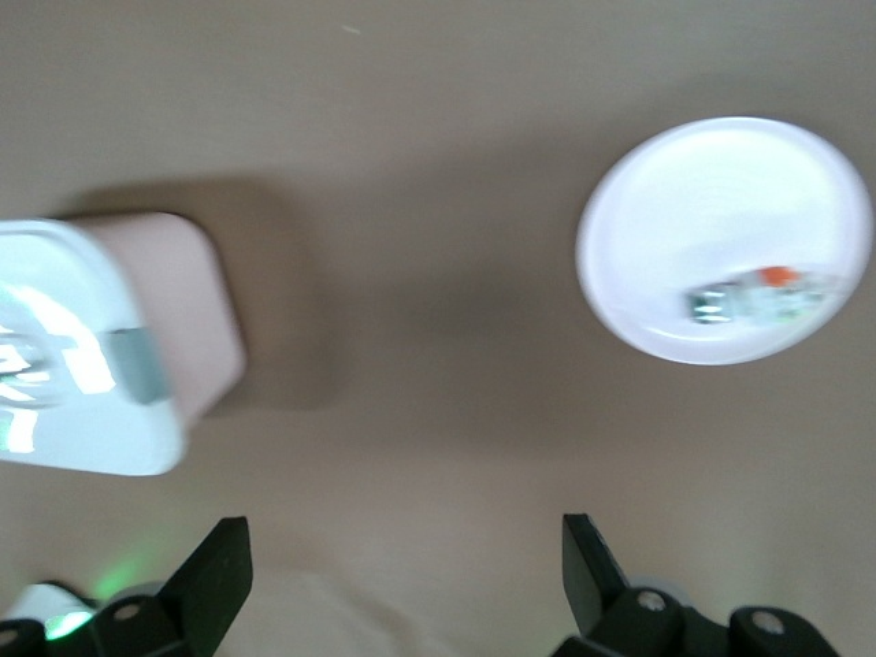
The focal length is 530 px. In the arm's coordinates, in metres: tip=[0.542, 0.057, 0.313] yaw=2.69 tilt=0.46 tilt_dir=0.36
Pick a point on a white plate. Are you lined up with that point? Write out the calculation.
White plate: at (719, 199)
Where the gripper would land: (547, 246)
Error right in the image ≈ 0.119 m
Error up in the image ≈ 0.048 m
Image right, in the arm's axes = (cos(yaw), sin(yaw)) = (cos(2.69), sin(2.69)) = (-0.900, 0.436)
Image up, in the arm's axes = (-sin(yaw), cos(yaw)) = (-0.436, -0.900)
Move = error right · image right + error up · image up = 0.119 · (-0.900, 0.436) + 0.048 · (-0.436, -0.900) = (-0.128, 0.009) m
Target = tip + move = (0.542, 0.057) + (-0.128, 0.009) = (0.414, 0.066) m
Distance to move = √((-0.128)² + 0.009²) = 0.128 m
Lined up (within 0.02 m)? 0.128 ≥ 0.02, so no
